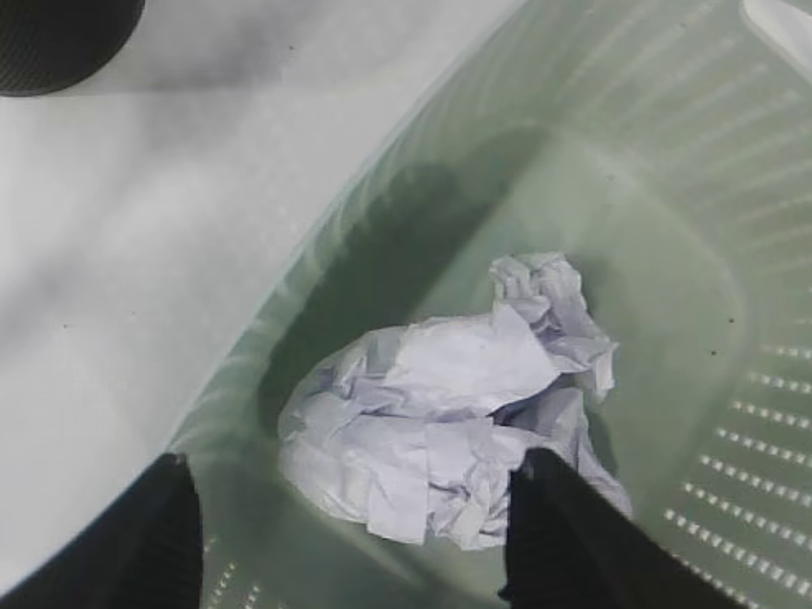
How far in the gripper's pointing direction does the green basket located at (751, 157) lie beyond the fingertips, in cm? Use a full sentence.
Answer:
The approach depth from the fingertips to the green basket located at (751, 157) is about 13.0 centimetres.
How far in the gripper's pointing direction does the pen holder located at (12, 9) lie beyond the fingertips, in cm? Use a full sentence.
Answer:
The approach depth from the fingertips to the pen holder located at (12, 9) is about 10.8 centimetres.
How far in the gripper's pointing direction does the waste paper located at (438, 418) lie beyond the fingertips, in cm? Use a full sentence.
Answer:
The approach depth from the fingertips to the waste paper located at (438, 418) is about 9.0 centimetres.
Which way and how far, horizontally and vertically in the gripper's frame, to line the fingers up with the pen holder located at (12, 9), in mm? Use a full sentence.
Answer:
Move the gripper 78 millimetres to the left and 57 millimetres up.
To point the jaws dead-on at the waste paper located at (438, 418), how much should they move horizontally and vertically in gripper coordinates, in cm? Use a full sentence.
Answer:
It's 2.6 centimetres to the right and 4.8 centimetres down in the gripper's frame.
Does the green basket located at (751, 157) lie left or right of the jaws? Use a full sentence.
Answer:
The green basket located at (751, 157) lies to the gripper's right.
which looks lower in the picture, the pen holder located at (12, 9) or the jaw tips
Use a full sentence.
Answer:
In the picture, the jaw tips appear lower than the pen holder located at (12, 9).
